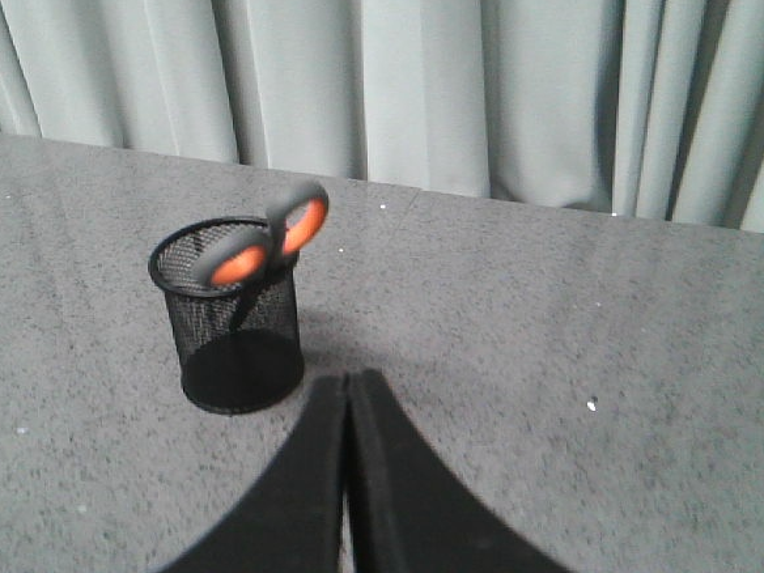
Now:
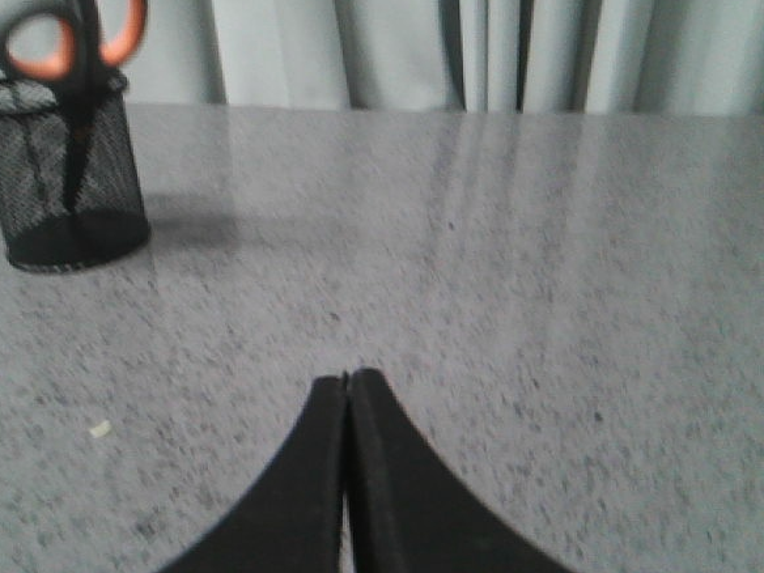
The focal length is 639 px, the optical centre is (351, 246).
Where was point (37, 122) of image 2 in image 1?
[220, 300]
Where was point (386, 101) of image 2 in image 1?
[528, 188]
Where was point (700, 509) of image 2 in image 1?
out of view
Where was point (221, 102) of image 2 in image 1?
[363, 179]
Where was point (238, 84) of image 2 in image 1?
[381, 163]
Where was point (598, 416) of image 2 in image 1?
out of view
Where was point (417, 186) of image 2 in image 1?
[561, 328]
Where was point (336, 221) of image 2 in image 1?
[478, 373]
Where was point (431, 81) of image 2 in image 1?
[577, 172]
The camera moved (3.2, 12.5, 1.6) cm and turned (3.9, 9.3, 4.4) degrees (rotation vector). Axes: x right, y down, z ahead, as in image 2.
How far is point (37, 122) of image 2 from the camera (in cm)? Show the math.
Match in image 1: (220, 300)
Lens distortion: small
With the camera's turn undone = (220, 300) rotated by (-3.9, -9.3, -4.4) degrees = (112, 363)
Shift in y = 363 - 122 = 241 px
Pixels from centre = 363 - 246 = 117 px
Depth = (focal length * move down - pixels from centre * move ahead) / shift = (639 * 12.5 - 117 * 1.6) / 241 = (7987.5 - 187.2) / 241 = 7800.3 / 241 = 32.4 cm
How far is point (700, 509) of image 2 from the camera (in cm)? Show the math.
Match in image 1: out of view, so can't triangulate
Depth by eye ≈ 21.3 cm
